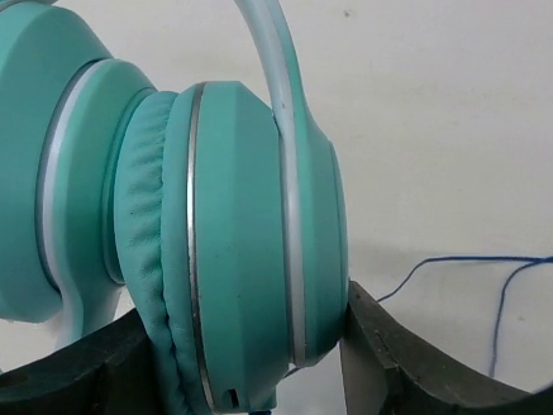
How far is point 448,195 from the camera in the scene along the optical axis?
0.359m

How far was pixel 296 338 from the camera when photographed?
108 mm

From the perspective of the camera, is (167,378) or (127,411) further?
(167,378)

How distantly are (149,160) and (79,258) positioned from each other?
0.099 ft

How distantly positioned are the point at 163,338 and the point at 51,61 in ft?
0.224

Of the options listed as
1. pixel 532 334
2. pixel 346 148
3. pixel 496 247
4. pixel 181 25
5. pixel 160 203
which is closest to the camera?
pixel 160 203

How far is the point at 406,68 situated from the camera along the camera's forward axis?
41.3 cm

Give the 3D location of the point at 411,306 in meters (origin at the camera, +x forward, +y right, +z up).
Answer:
(0.330, 0.091, -0.067)

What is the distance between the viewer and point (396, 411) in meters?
0.072

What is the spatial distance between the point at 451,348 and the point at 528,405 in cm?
30.0

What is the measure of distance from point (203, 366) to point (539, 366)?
0.272m

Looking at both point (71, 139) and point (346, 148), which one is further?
point (346, 148)

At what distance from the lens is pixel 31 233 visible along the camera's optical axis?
0.365 ft

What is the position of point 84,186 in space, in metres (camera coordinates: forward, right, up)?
(0.113, -0.043, 0.005)

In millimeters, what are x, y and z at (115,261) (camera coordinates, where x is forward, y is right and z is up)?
(120, -39, -13)

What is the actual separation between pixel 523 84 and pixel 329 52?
15.9 centimetres

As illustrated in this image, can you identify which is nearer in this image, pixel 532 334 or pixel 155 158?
pixel 155 158

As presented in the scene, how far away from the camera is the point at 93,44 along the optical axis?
0.128 m

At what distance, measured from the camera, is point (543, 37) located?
1.312ft

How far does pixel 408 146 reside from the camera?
38.3cm

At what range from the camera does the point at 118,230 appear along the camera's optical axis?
10.6 centimetres

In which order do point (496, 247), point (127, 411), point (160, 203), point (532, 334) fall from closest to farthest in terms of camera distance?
point (127, 411) → point (160, 203) → point (532, 334) → point (496, 247)

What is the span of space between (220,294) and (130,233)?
2.3cm
